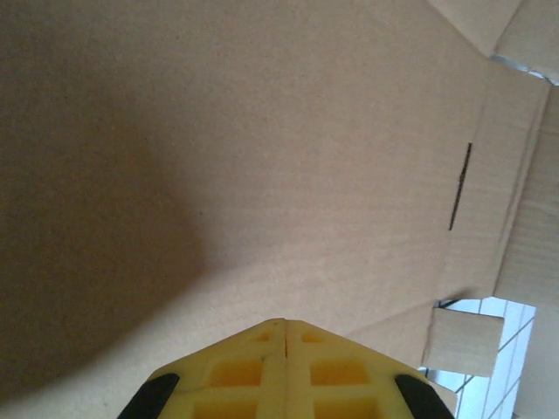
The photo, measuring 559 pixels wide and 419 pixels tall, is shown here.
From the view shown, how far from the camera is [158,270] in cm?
9.6

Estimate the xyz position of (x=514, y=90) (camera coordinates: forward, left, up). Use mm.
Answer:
(268, -185, 95)

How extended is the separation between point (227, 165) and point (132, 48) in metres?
0.040

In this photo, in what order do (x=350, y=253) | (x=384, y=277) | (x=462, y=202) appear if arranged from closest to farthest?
(x=350, y=253) < (x=384, y=277) < (x=462, y=202)

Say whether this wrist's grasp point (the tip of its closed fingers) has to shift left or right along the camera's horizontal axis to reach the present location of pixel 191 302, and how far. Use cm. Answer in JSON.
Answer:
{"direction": "left", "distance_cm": 2.8}

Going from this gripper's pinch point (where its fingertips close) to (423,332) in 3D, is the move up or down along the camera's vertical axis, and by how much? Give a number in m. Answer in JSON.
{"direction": "down", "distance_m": 0.048}

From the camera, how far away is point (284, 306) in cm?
13.5

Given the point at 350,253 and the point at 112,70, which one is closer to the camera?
the point at 112,70

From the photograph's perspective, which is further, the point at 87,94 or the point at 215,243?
the point at 215,243

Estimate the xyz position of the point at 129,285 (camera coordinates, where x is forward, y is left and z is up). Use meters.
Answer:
(0.091, 0.039, -0.020)

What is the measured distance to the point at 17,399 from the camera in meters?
0.078

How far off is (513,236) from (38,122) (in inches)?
14.24

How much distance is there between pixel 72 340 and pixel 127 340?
0.046 feet

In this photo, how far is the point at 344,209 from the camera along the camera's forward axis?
5.88 inches

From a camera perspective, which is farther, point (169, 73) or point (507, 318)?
point (507, 318)

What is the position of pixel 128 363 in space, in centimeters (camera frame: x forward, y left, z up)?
(9.5, 4.1, -4.2)

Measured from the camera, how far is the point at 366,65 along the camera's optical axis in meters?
0.142

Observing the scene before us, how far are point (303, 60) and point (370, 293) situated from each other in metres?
0.117

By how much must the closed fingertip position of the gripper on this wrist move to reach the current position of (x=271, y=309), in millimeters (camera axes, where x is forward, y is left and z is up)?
(36, 4, -3)

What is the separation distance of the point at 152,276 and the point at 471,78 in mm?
219

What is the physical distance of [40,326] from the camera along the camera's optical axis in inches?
3.10

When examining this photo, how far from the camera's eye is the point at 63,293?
0.265 ft

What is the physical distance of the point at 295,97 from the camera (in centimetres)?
11.9

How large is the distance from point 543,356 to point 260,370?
0.668m

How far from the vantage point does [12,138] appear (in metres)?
0.070

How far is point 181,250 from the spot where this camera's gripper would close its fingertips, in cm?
3.8

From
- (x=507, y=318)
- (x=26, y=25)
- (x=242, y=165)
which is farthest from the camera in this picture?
(x=507, y=318)
